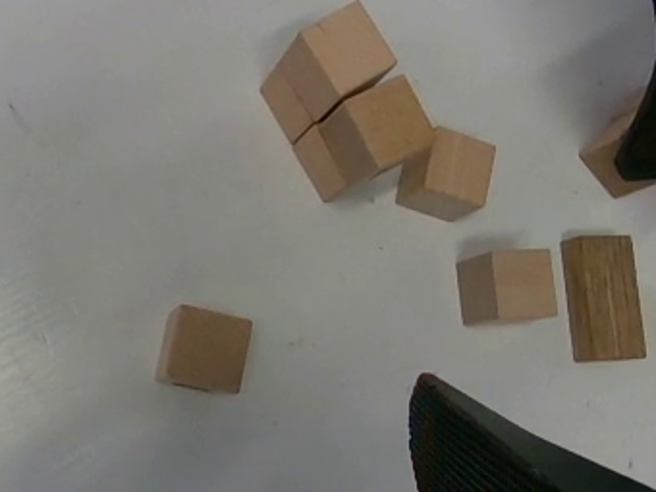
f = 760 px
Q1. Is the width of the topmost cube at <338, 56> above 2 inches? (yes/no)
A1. No.

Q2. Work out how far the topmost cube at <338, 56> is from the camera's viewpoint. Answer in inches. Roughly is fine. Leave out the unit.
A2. 11

